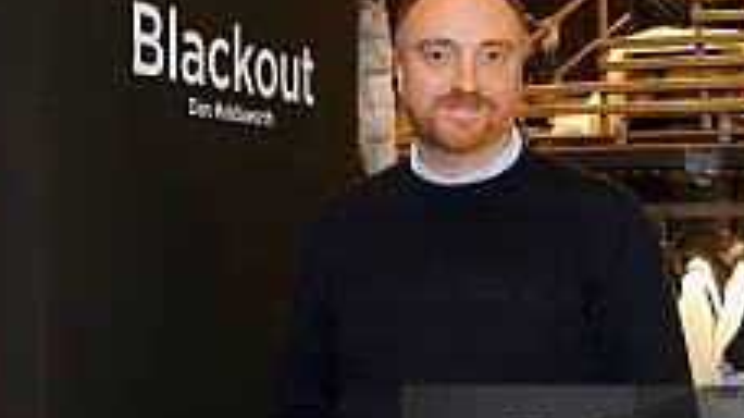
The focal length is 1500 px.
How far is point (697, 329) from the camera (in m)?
4.10
